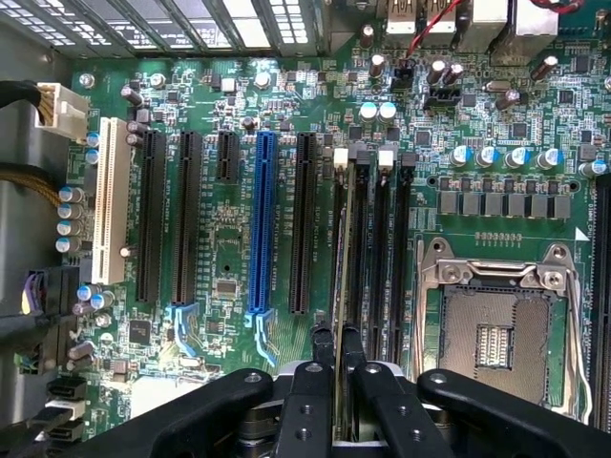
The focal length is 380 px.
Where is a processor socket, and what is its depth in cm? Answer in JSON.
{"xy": [496, 334], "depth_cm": 17.9}
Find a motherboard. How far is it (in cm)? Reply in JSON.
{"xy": [220, 258], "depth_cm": 19.8}
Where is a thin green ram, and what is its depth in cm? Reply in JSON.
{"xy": [337, 277], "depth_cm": 18.7}
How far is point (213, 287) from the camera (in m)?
0.20
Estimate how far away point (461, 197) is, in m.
0.18
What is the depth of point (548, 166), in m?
0.17
